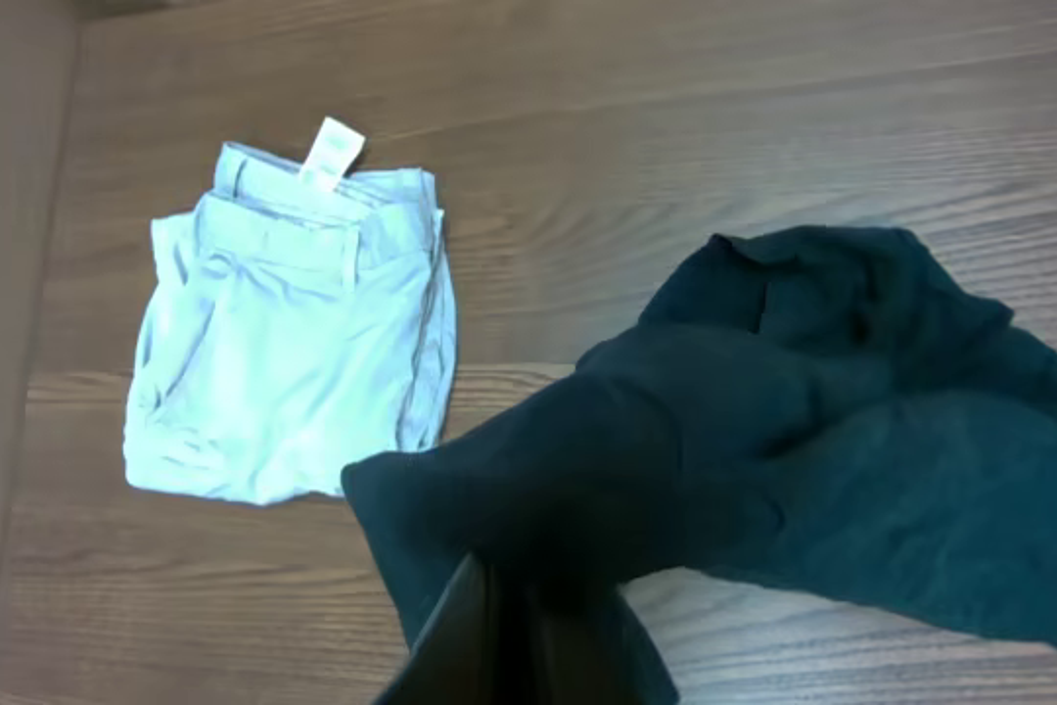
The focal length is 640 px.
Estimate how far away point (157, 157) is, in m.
0.611
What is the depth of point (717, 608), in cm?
43.5
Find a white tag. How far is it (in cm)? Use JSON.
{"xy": [333, 149], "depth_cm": 53.7}
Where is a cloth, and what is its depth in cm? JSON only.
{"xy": [807, 451], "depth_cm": 37.9}
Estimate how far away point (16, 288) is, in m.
0.598
